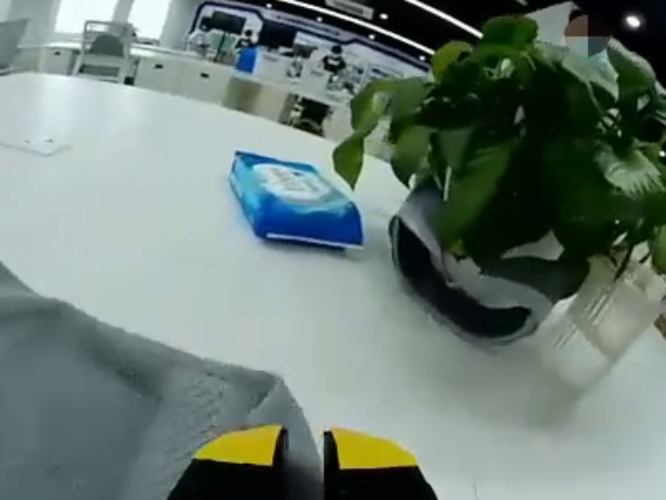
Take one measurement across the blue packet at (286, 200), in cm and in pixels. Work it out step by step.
Real size ≈ 13.0 cm
Opposite edges: (235, 191), (359, 214)
Size in pixels = √((359 − 235)² + (214 − 191)²) = 126 px
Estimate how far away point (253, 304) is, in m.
0.236
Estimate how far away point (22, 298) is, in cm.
15.3
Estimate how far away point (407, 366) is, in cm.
23.1
